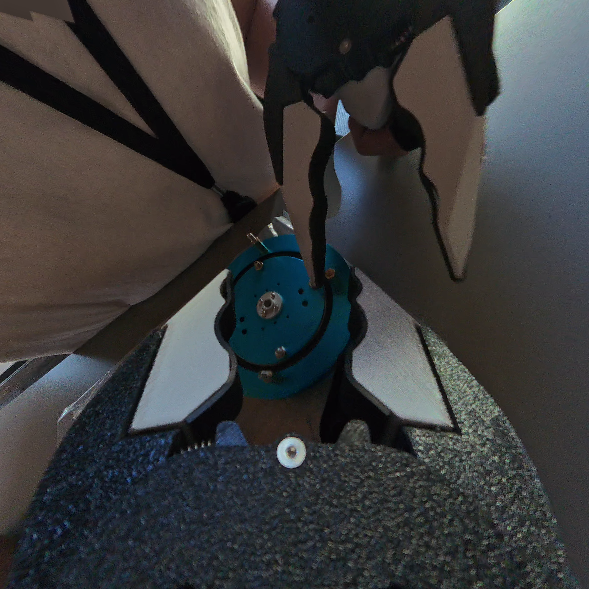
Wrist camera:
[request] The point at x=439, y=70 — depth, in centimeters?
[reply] 9.9
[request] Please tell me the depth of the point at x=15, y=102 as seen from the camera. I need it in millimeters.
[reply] 137
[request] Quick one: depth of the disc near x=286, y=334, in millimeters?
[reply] 161
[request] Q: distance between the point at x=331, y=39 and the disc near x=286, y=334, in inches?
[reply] 6.1
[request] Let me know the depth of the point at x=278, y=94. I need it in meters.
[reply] 0.138
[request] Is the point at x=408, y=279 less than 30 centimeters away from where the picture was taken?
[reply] Yes
